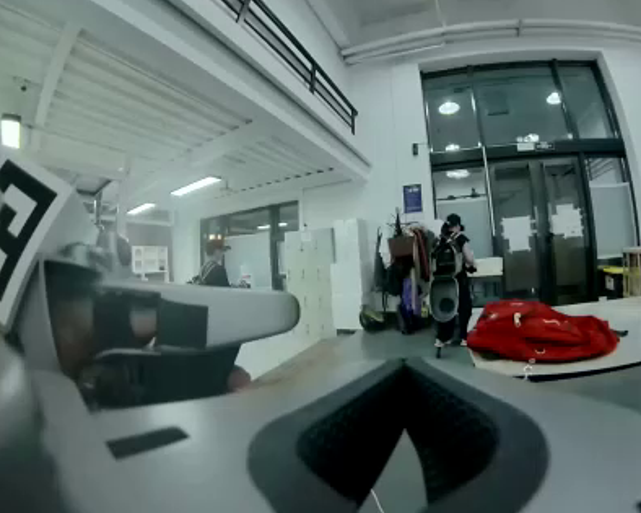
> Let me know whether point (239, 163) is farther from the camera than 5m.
nope
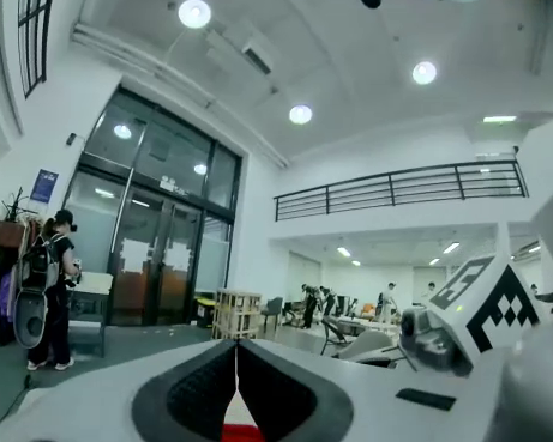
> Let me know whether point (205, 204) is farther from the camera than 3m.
yep
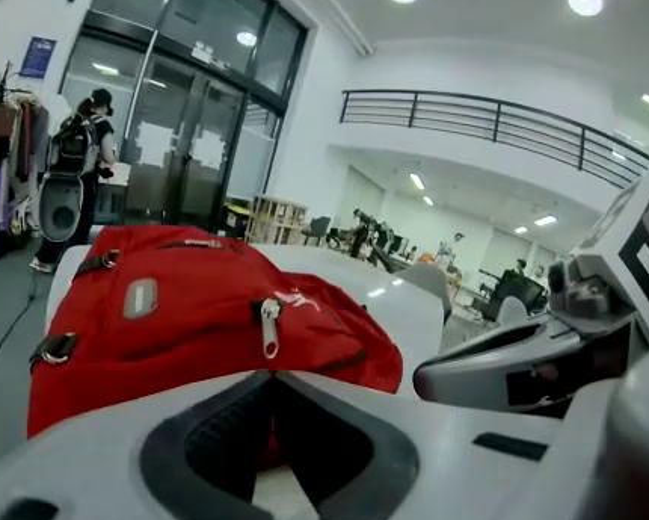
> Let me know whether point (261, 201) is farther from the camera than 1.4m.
yep
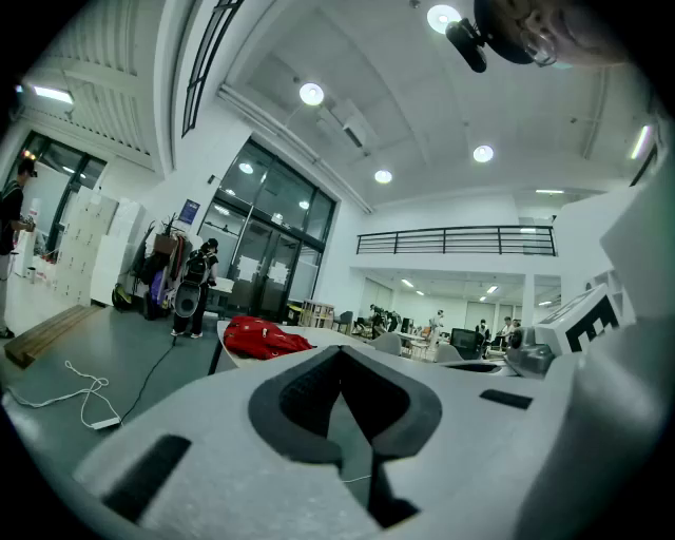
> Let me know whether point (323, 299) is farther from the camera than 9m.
nope
